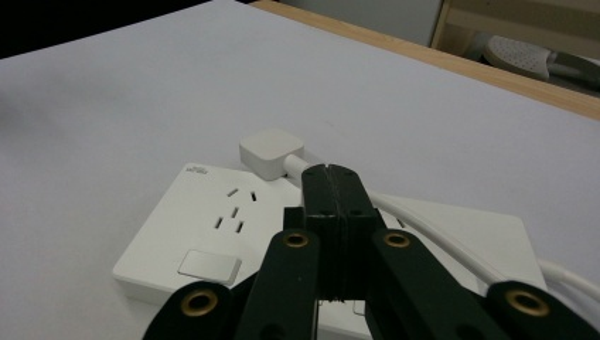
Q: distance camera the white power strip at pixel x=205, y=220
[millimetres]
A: 175 mm.
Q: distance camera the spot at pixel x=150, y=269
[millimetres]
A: 153 mm.
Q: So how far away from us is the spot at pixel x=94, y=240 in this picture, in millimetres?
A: 193 mm.
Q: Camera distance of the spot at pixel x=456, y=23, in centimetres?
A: 124.2 cm.
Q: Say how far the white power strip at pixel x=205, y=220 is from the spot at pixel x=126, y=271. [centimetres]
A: 4.6 cm.
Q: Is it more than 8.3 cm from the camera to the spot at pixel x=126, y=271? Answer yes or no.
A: Yes.
